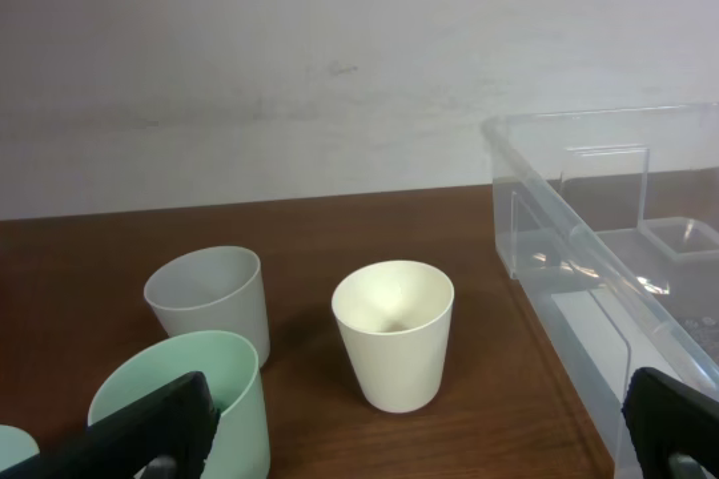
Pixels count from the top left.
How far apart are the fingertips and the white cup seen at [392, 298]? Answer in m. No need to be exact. 0.22 meters
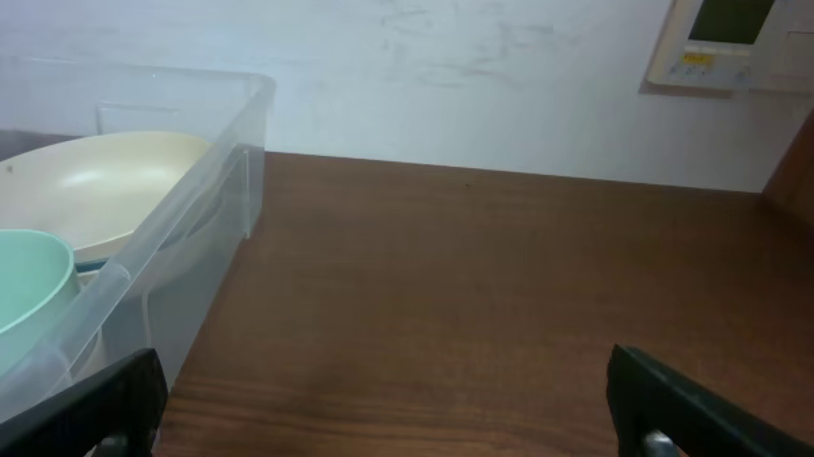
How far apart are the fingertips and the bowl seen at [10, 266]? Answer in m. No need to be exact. 0.18 meters
